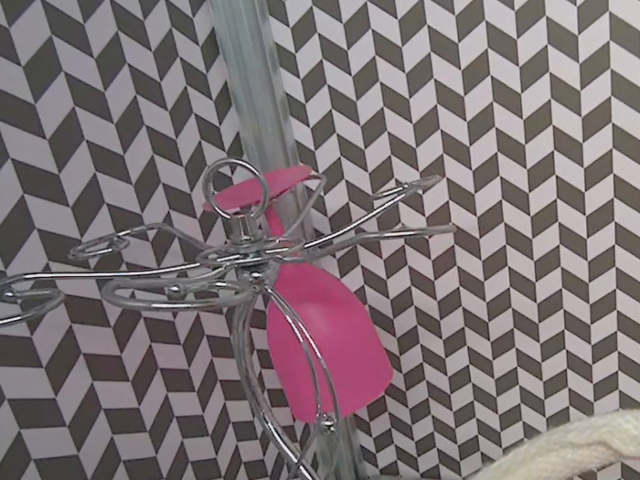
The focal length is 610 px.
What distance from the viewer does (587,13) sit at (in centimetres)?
42.4

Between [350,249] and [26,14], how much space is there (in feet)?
0.933

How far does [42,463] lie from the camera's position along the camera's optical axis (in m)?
0.442

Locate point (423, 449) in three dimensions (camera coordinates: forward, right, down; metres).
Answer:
(0.635, 0.110, 0.206)

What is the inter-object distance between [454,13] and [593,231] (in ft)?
0.658

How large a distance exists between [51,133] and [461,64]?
0.912 feet

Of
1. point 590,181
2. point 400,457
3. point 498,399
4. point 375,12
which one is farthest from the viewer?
point 400,457

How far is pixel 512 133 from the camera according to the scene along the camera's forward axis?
483 millimetres

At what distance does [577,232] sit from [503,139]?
0.318 ft

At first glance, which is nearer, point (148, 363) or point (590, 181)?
point (590, 181)

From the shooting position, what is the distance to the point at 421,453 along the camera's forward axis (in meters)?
0.638

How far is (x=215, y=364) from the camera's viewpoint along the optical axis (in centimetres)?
56.1

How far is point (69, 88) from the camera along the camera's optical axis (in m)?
0.451

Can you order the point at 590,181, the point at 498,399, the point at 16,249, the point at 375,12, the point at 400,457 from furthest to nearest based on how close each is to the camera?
the point at 400,457 > the point at 498,399 > the point at 375,12 > the point at 590,181 > the point at 16,249

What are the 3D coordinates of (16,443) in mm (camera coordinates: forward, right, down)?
(429, -164, 111)

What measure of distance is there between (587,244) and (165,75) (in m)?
0.349

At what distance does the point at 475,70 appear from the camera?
0.481 meters

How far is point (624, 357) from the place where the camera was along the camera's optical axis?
0.496 meters

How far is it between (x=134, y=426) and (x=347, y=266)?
0.687 ft

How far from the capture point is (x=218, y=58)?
1.826 ft

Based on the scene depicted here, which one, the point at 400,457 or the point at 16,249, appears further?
the point at 400,457

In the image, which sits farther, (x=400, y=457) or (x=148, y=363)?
(x=400, y=457)

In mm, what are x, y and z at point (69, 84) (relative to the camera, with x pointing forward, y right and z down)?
(451, -143, -89)
